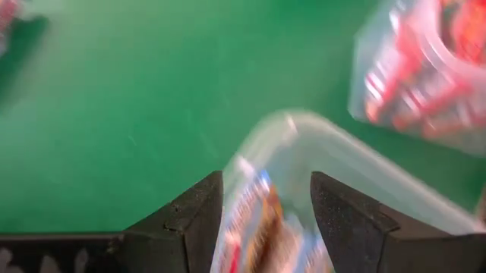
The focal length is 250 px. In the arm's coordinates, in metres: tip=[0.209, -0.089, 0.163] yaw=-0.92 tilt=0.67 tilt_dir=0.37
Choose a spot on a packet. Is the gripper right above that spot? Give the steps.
Packet: at (254, 227)
Where the gripper would land: (240, 192)
Offset right in the image ≈ 0.010 m
Offset up in the image ≈ -0.023 m
Image right, in the arm's axes = (cos(yaw), sin(yaw)) = (cos(-0.92), sin(-0.92)) = (0.606, -0.796)
Image up, in the arm's axes = (-sin(yaw), cos(yaw)) = (0.796, 0.606)
Move = offset right × image right + offset up × image up = 0.010 × (0.606, -0.796) + (-0.023) × (0.796, 0.606) = (-0.012, -0.022) m
Target = tip + move = (0.209, -0.089) + (-0.012, -0.022) = (0.197, -0.111) m
Length of the move = √((-0.012)² + (-0.022)²) = 0.025 m
Lined up (within 0.02 m)? 0.025 ≥ 0.02, so no
